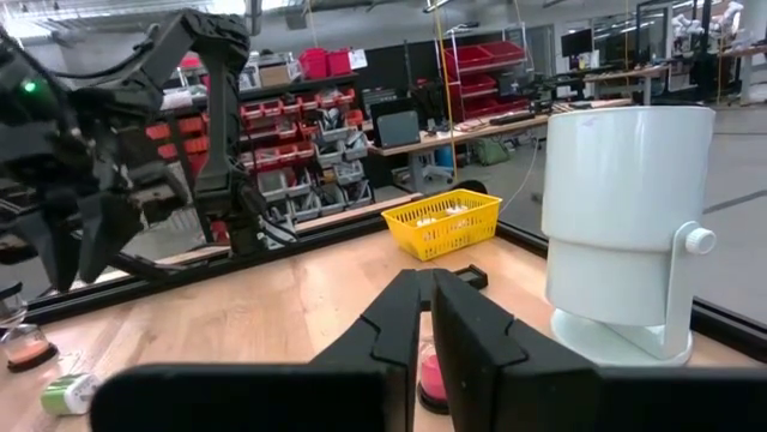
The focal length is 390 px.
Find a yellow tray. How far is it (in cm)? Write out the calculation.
Pixel: (442, 225)
Opposite edges: (395, 240), (500, 201)
Apparent span = √((500 − 395)² + (240 − 201)²) = 112 px
Real span ≈ 16.2 cm
Depth = focal length × real span ÷ apparent span = 390 × 16.2 ÷ 112 = 56.4 cm
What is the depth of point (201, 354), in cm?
42.3
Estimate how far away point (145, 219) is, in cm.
40.0
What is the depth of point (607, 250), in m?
0.268
